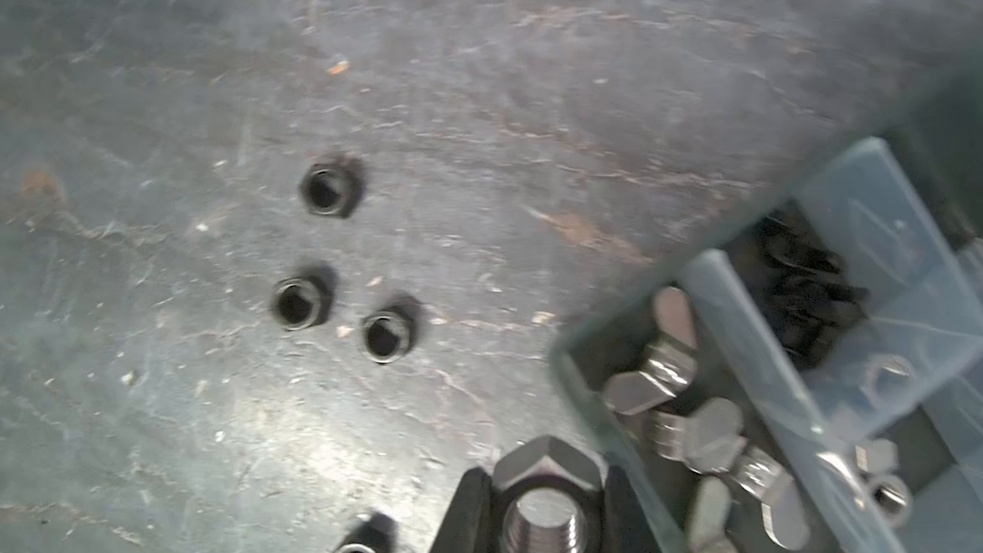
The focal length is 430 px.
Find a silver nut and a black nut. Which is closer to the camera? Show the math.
Silver nut: pixel (542, 456), depth ≈ 8.9 cm
Black nut: pixel (327, 184), depth ≈ 19.2 cm
Comparison: 8.9 < 19.2
Answer: silver nut
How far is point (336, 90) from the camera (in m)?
0.199
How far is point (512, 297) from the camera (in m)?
0.196
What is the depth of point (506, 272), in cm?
19.6
